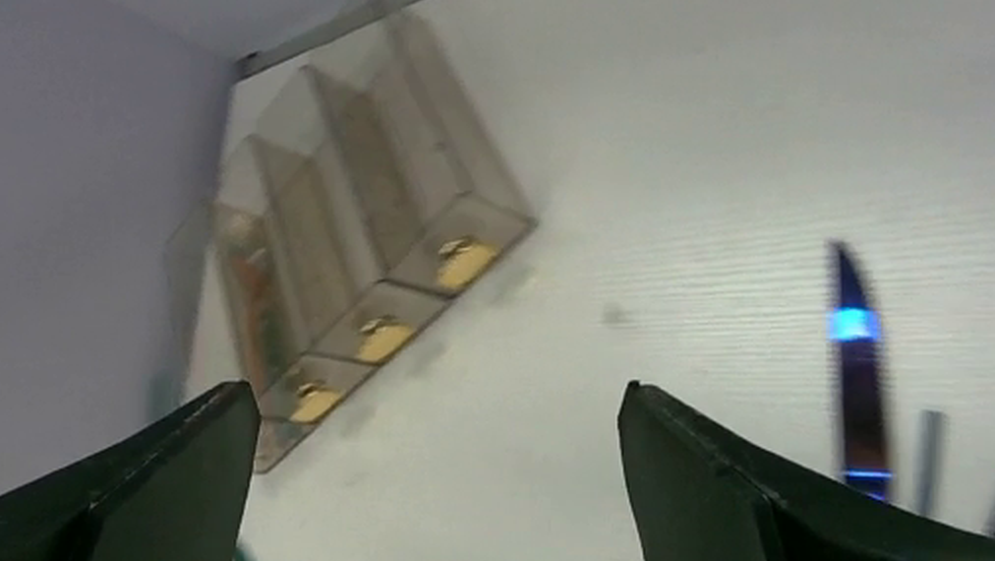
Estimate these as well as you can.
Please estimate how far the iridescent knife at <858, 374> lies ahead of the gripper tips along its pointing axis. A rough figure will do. 11 cm
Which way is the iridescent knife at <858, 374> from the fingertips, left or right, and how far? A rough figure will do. Right 18 cm
